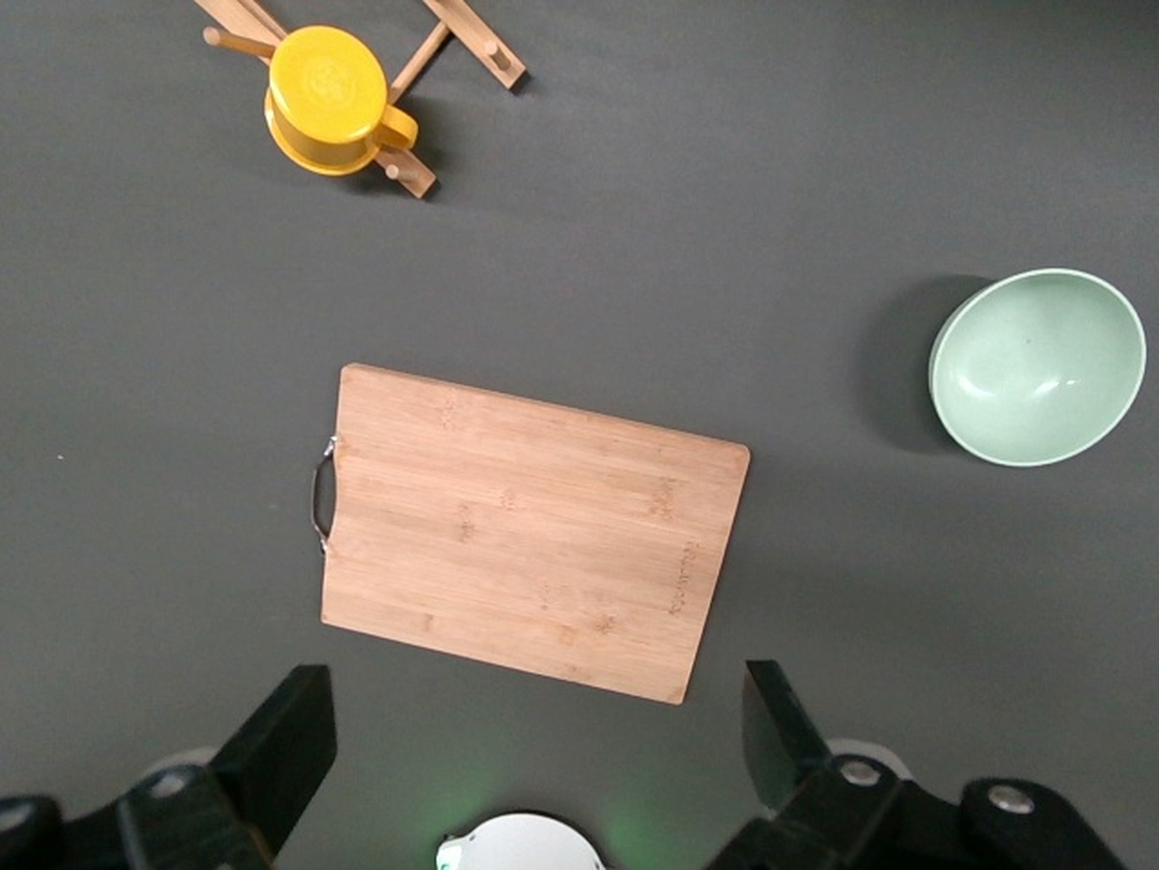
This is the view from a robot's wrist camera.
I need the width of the wooden cutting board. Reply in plain English. Answer: Approximately 32.5 cm.
Distance of the wooden cutting board from the lens? Reply in plain English. Answer: The depth is 58.3 cm.
